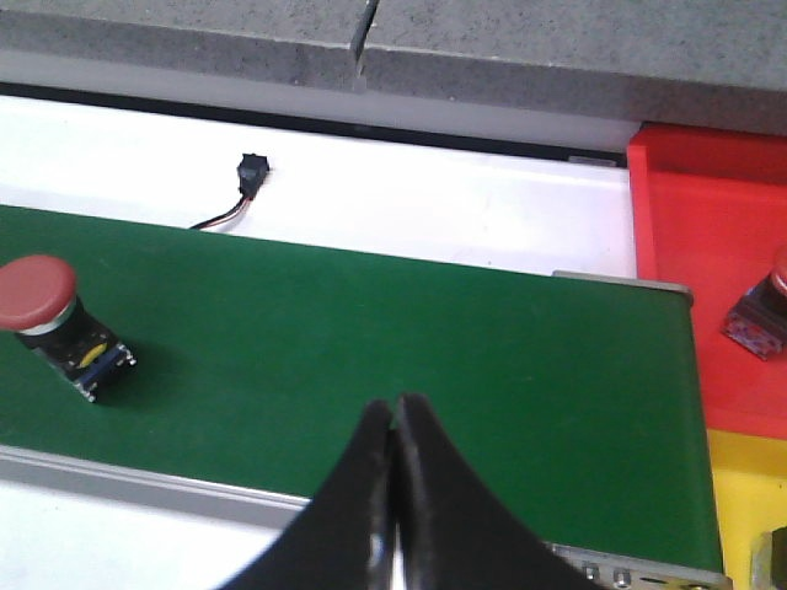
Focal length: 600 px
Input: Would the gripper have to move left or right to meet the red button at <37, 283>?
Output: left
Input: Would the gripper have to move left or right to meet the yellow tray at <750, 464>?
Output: right
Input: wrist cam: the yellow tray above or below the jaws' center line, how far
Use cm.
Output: 14.9 down
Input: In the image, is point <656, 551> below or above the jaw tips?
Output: below
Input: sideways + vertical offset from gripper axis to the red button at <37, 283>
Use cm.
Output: 15.4 left and 2.1 down
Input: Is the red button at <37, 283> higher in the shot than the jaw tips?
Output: yes
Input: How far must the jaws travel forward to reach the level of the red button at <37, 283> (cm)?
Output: 14.4
